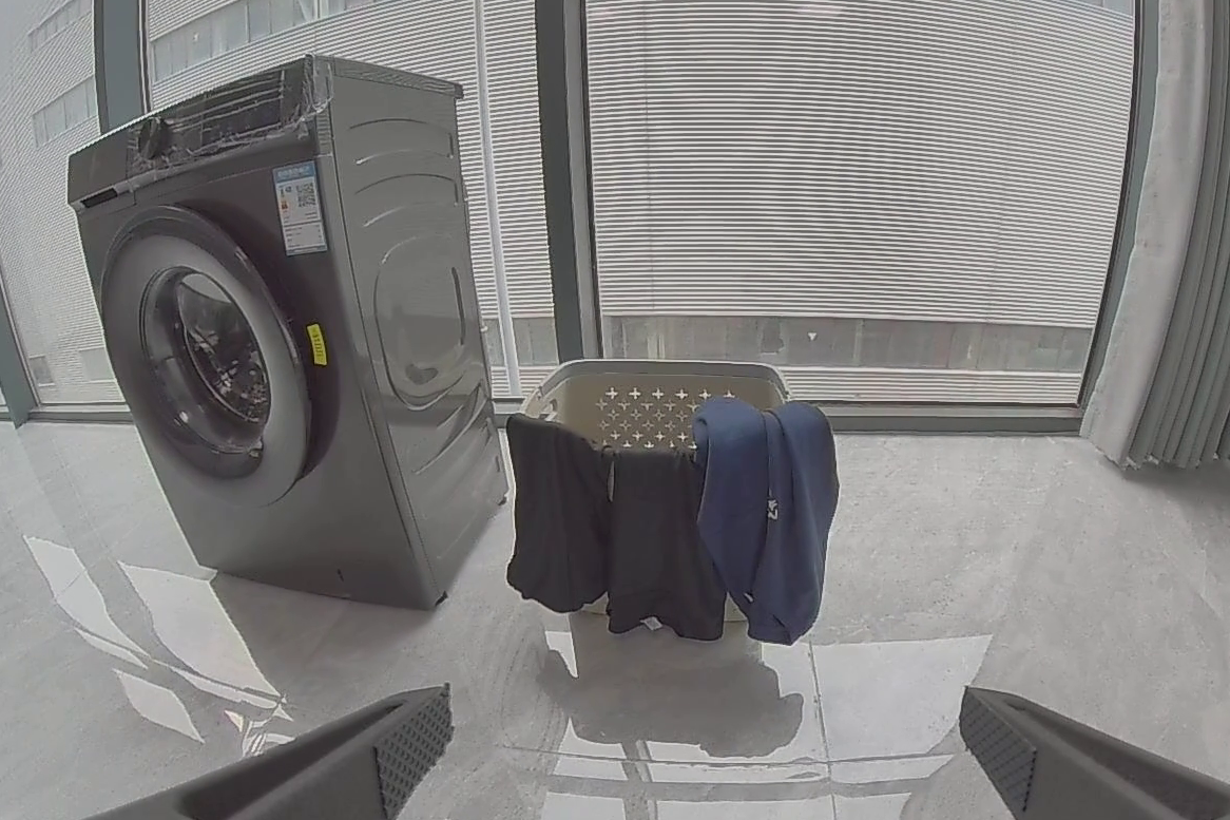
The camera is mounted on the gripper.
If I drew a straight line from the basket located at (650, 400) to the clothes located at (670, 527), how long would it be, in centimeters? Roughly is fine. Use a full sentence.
A straight line from the basket located at (650, 400) to the clothes located at (670, 527) would be 29 centimeters long.
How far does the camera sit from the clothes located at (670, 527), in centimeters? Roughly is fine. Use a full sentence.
The clothes located at (670, 527) lies at roughly 71 centimeters from the camera.
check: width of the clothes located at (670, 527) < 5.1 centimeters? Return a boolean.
false
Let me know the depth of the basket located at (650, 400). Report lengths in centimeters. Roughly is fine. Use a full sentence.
The estimated depth of the basket located at (650, 400) from the camera is 94 centimeters.
